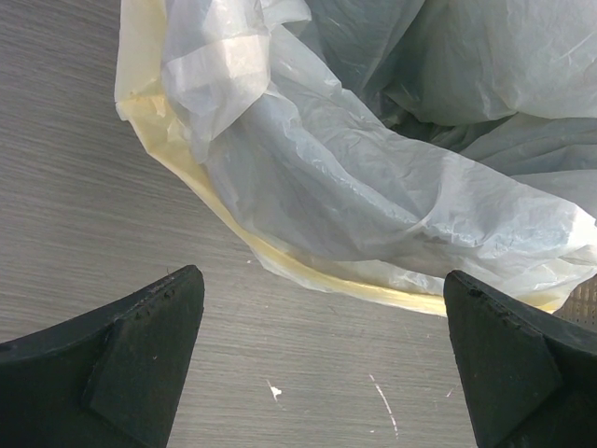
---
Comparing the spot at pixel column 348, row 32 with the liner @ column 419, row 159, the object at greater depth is the spot at pixel column 348, row 32.
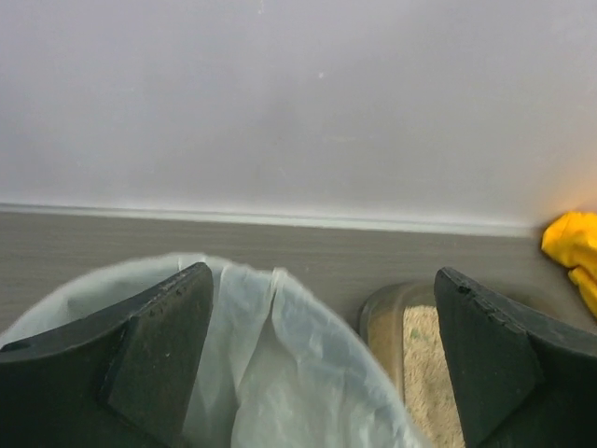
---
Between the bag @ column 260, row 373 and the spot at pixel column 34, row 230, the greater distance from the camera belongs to the spot at pixel column 34, row 230.
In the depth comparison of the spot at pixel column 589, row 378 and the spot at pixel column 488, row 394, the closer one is the spot at pixel column 589, row 378.
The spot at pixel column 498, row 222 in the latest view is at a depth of 0.65 metres.
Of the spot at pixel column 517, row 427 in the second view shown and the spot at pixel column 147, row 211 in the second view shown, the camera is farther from the spot at pixel column 147, row 211 in the second view shown.
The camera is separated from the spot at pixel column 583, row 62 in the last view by 0.41 metres.
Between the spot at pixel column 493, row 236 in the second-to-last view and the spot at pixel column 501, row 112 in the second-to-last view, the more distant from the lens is the spot at pixel column 501, row 112 in the second-to-last view.
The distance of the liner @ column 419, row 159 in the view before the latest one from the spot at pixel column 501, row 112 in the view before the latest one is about 0.11 metres.
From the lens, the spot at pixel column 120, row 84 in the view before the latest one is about 0.19 metres away.
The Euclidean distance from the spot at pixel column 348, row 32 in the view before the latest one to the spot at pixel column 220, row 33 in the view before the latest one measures 0.22 metres.
